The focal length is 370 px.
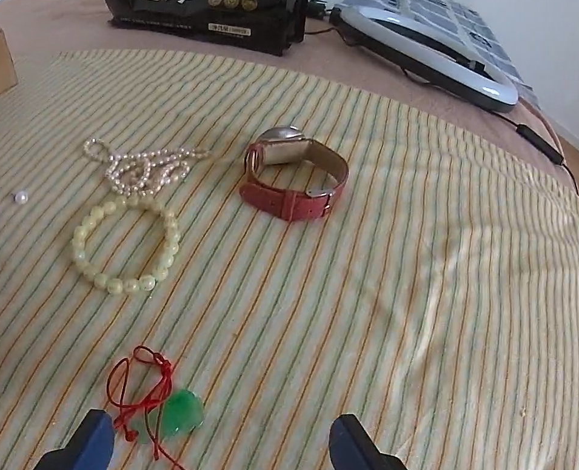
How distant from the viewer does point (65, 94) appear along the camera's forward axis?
0.860 ft

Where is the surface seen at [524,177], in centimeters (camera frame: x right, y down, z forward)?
(22.2, -6.6, 30.0)

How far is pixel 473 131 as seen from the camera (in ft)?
1.106

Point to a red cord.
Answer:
(165,386)

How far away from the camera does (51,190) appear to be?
7.58 inches

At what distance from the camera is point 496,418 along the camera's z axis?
157 millimetres

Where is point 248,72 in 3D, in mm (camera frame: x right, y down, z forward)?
(-30, -146, 309)

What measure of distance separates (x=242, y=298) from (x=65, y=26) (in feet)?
1.555

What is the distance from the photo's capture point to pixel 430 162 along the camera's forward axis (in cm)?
26.6

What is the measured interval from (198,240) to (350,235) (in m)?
0.082

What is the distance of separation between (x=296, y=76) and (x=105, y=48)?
0.207 m

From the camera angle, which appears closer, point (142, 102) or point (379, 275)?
point (379, 275)

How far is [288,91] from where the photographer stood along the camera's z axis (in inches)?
11.61

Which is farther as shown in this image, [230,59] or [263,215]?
[230,59]

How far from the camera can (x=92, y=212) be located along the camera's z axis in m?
0.182

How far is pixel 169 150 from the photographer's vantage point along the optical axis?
22.2 cm

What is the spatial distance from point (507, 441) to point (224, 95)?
0.966 feet

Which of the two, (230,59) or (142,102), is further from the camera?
(230,59)
